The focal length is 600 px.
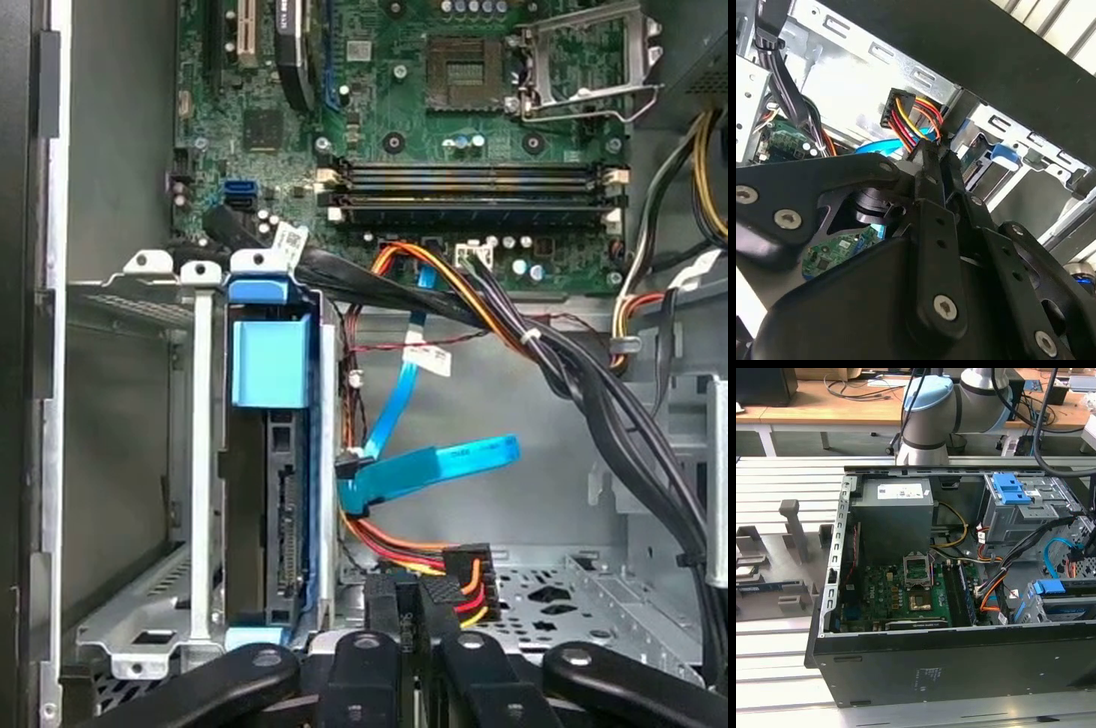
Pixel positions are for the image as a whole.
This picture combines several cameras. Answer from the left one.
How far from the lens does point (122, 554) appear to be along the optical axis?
0.833 feet

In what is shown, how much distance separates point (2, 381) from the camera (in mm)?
168

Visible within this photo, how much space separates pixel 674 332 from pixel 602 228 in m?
0.089

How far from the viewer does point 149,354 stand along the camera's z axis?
307 mm

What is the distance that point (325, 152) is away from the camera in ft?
1.072

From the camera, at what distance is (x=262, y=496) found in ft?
0.610

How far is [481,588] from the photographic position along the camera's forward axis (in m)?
0.190

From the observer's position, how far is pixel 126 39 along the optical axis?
26.3cm

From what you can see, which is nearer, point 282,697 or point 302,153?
point 282,697

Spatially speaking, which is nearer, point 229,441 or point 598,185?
point 229,441

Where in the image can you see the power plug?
(472, 584)

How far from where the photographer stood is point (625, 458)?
0.213 meters

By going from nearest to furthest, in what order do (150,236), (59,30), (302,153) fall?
1. (59,30)
2. (150,236)
3. (302,153)

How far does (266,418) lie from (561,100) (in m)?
0.249

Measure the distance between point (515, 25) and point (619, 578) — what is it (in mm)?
301

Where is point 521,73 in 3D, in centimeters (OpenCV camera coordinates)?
(8.5, -15.7, 32.3)

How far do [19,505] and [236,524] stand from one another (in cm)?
6.1

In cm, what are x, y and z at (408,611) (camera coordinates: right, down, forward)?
(1.1, 6.3, 15.1)
